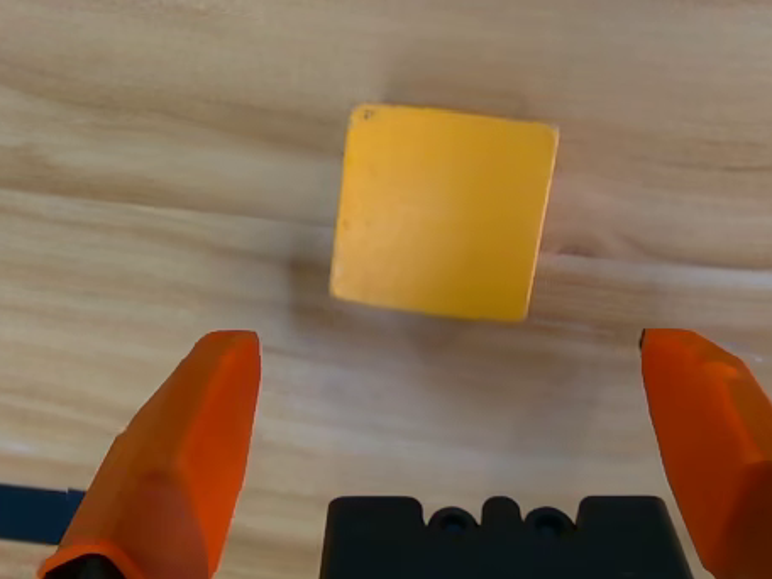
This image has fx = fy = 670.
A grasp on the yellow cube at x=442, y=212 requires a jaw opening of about 0.039 metres.
